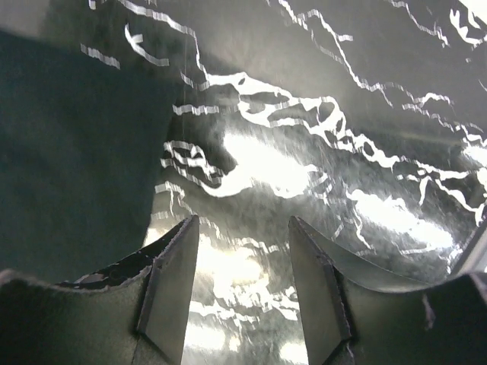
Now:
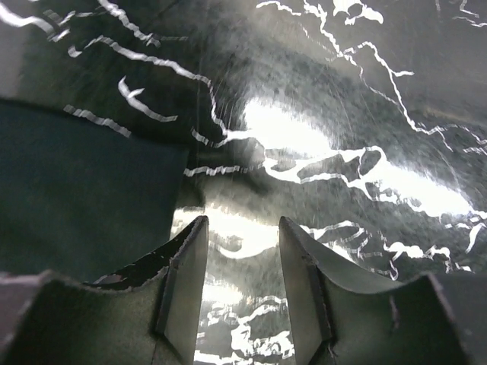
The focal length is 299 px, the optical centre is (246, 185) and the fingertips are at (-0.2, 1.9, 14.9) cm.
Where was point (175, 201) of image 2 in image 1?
[164, 135]
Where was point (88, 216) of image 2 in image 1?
[90, 142]
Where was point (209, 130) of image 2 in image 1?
[195, 75]
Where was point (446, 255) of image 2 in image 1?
[402, 207]
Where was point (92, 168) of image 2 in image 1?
[97, 100]
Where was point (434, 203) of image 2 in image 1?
[385, 154]
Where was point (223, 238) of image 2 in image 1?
[206, 175]
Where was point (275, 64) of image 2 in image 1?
[246, 25]
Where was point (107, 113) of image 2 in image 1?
[113, 54]
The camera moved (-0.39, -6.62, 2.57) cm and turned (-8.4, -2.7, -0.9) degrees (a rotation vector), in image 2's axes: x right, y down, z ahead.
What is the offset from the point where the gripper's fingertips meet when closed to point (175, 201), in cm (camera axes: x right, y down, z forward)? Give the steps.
Same point in image 1: (164, 135)
Lens distortion: small
Corrected for the turn = (164, 135) rotated by (8.4, 2.7, 0.9) degrees = (177, 88)
Parallax in y = 88 − 201 = -113 px
Pixels from centre = 88 − 185 = -97 px
Depth = (focal length × move down − pixels from centre × move ahead) / parallax = (299 × (-6.62) − (-97) × 2.57) / (-113) = (-1979.38 − (-249.29)) / (-113) = -1730.09 / (-113) = 15.3 cm
Right of the camera = (x − centre x) × depth / focal length = (175 − 246) × 15.3 / 299 = -3.6 cm
Down from the camera = (y − centre y) × depth / focal length = (201 − 185) × 15.3 / 299 = 0.8 cm
Offset = (right, down, depth) − fingertips = (-3.6, 0.8, 15.3) − (-0.2, 1.9, 14.9) = (-3.4, -1.1, 0.4) cm
Between the fingers? maybe
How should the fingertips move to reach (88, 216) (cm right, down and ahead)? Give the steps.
Same point in image 1: (90, 142)
Lens distortion: small
Corrected for the turn = (90, 142) rotated by (8.4, 2.7, 0.9) degrees = (104, 95)
Parallax in y = 95 − 216 = -121 px
Pixels from centre = 95 − 185 = -90 px
Depth = (focal length × move down − pixels from centre × move ahead) / parallax = (299 × (-6.62) − (-90) × 2.57) / (-121) = (-1979.38 − (-231.3)) / (-121) = -1748.08 / (-121) = 14.4 cm
Right of the camera = (x − centre x) × depth / focal length = (88 − 246) × 14.4 / 299 = -7.6 cm
Down from the camera = (y − centre y) × depth / focal length = (216 − 185) × 14.4 / 299 = 1.5 cm
Offset = (right, down, depth) − fingertips = (-7.6, 1.5, 14.4) − (-0.2, 1.9, 14.9) = (-7.4, -0.4, -0.5) cm
Between the fingers? no
